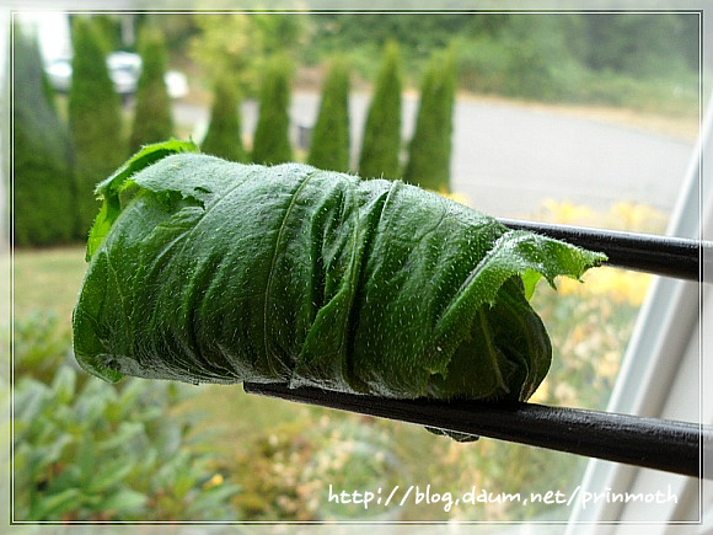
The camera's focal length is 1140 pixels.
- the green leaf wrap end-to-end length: 3 inches
